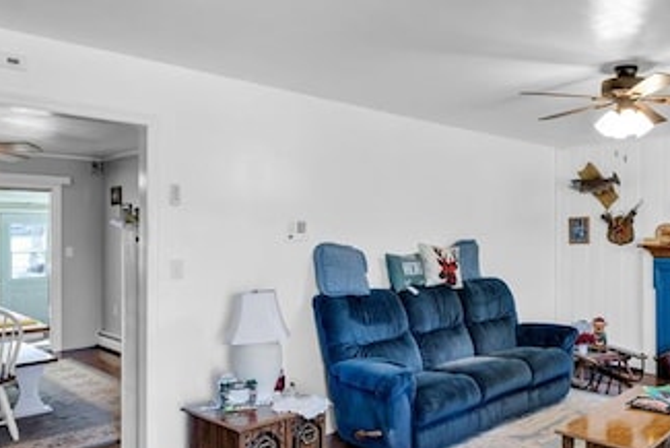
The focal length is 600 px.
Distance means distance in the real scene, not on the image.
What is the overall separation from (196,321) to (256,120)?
1.38 metres

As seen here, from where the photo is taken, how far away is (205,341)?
13.1ft

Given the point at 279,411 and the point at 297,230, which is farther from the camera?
the point at 297,230

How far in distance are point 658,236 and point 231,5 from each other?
15.4 ft

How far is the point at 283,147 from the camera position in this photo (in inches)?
173

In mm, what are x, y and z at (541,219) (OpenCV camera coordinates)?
(2373, -47, 6527)

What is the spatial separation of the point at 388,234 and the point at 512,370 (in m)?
1.51

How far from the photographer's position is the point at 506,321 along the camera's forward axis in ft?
17.4

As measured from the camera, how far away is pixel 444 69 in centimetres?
360

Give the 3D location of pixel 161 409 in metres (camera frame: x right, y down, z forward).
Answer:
(-0.98, 1.10, 3.81)

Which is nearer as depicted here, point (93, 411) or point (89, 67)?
point (89, 67)

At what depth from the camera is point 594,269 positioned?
6.19m

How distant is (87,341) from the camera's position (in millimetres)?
8336

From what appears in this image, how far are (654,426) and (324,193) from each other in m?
2.76

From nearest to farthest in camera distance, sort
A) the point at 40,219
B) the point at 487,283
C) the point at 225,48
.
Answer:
1. the point at 225,48
2. the point at 487,283
3. the point at 40,219

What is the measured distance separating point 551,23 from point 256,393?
2.63m

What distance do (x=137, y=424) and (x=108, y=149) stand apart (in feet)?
14.5

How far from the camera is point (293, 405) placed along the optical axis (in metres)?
3.56

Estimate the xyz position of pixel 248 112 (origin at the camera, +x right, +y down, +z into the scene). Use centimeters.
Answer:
(-54, -75, 422)

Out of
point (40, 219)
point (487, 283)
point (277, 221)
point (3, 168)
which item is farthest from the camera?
point (40, 219)

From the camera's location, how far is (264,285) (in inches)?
167

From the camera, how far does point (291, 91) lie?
14.5 ft

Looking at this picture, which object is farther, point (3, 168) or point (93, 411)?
point (3, 168)
